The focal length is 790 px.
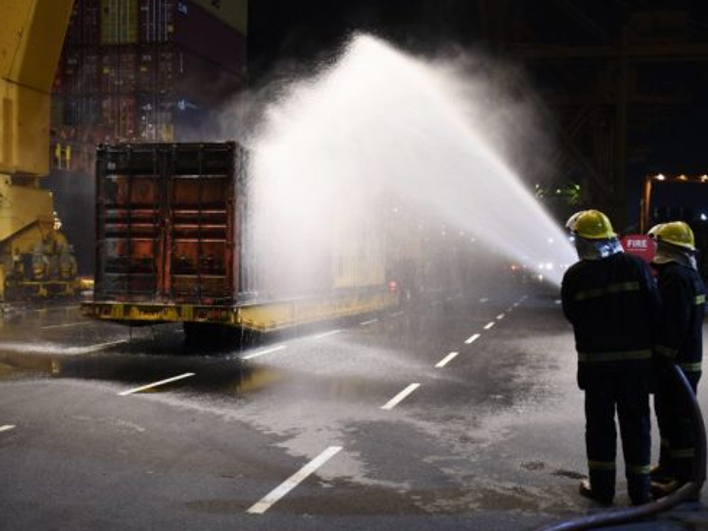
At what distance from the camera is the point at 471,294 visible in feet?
129

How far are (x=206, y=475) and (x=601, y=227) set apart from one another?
3.44 m

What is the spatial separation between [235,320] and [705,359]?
806 cm

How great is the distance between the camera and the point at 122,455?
6653 mm

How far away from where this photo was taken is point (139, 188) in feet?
45.3

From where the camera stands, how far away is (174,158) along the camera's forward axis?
1359 centimetres

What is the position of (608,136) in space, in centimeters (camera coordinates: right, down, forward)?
(1388, -702, 4307)

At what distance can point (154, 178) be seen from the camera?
13.7m

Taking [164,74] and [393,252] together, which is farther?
[164,74]

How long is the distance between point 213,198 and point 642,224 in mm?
58223

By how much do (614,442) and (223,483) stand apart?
109 inches

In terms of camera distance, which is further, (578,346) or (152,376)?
(152,376)

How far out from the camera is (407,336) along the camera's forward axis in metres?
17.0

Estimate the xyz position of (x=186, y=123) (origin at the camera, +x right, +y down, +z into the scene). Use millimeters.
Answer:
(-9591, -8106, 45172)

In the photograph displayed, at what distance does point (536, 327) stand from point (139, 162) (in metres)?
10.7

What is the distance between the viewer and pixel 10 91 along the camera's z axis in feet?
81.0

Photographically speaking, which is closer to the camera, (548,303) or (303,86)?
(303,86)

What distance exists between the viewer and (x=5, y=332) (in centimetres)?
1679

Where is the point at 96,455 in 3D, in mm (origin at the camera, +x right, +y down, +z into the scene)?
(-2154, 1585, 6641)

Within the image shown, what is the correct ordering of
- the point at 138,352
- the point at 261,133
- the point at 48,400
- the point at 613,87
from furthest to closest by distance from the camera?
the point at 613,87 > the point at 261,133 > the point at 138,352 > the point at 48,400

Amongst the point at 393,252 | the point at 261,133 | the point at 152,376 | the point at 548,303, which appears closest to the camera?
the point at 152,376

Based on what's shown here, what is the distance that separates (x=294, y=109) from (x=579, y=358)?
711 inches

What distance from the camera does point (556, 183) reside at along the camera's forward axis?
150 ft
